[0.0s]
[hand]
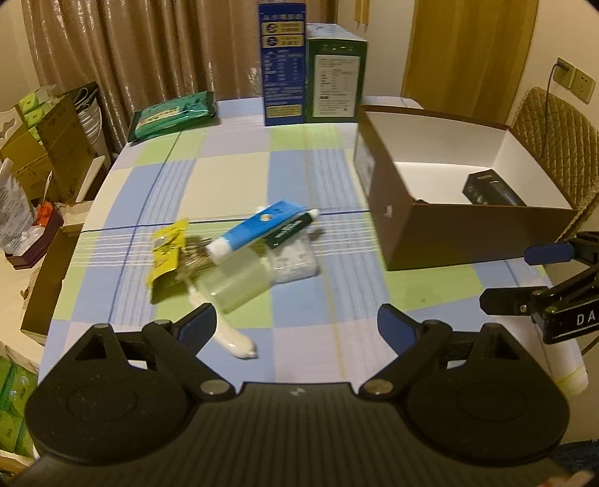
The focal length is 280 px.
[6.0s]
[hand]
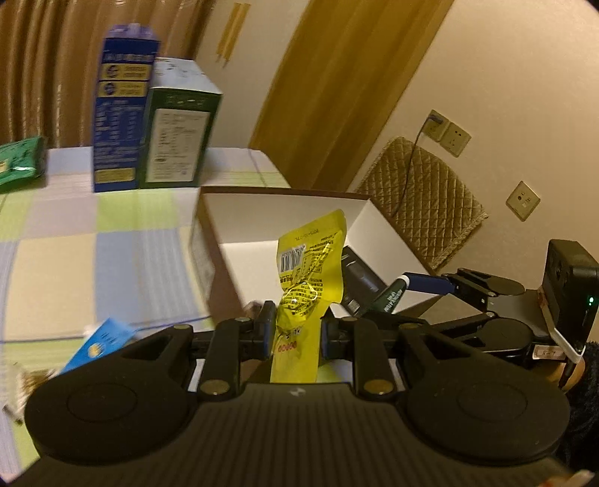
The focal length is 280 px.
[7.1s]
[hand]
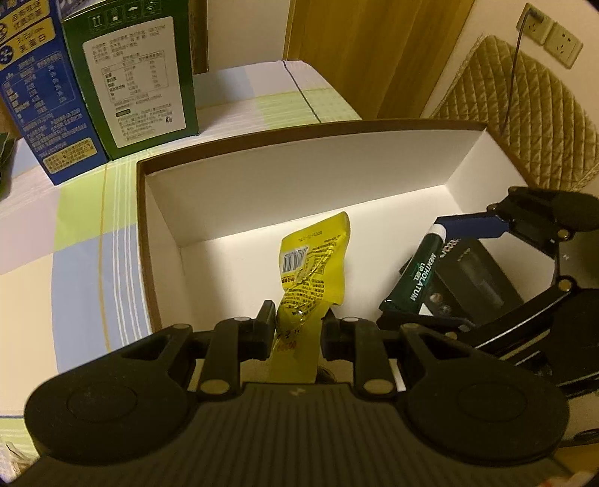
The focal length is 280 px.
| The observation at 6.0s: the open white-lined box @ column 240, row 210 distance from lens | 41.3 cm. |
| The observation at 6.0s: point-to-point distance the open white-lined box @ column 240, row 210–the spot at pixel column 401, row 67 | 76.8 cm. |
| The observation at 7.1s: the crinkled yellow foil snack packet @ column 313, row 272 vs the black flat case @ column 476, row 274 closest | The crinkled yellow foil snack packet. |
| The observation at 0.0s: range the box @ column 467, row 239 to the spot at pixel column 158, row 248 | 39.5 cm. |
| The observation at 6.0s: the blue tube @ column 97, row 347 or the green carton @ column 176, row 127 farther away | The green carton. |
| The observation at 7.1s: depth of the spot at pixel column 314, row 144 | 19.2 cm. |
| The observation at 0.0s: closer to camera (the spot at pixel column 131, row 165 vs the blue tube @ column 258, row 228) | The blue tube @ column 258, row 228. |
